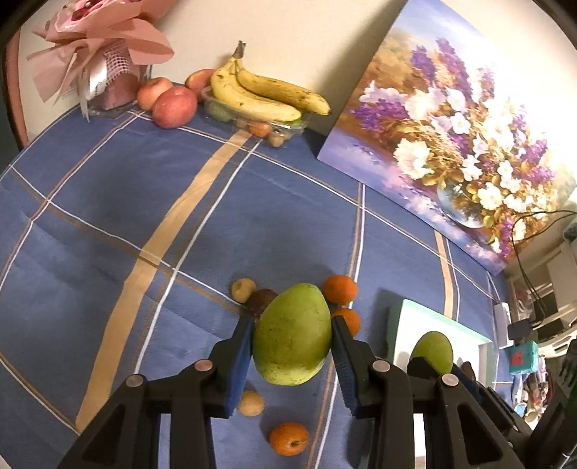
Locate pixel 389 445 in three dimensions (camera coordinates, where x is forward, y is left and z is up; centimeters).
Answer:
(3.6, -2.5, -5.1)

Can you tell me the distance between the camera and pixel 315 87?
386 millimetres

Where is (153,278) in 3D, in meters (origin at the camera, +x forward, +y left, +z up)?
(0.209, 0.137, -0.042)

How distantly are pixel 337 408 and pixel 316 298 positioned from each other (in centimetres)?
18.4

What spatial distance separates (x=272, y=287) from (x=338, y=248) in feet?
0.367

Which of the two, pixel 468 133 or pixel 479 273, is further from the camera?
pixel 479 273

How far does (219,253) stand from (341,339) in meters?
0.190

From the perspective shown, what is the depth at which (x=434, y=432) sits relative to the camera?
0.142 feet

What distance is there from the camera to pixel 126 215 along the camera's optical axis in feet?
0.759

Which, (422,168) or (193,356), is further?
(422,168)

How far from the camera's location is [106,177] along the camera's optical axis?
0.808 ft

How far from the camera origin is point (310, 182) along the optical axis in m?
0.364

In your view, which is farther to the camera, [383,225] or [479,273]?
[479,273]

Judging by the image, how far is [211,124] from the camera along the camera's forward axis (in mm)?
370

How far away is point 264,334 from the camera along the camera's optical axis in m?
0.096

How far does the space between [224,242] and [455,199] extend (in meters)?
0.434

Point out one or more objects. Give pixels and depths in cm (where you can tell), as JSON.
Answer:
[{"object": "pink bouquet", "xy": [101, 64]}, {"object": "green mango", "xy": [292, 340], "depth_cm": 9.2}]

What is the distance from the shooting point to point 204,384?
0.062 metres
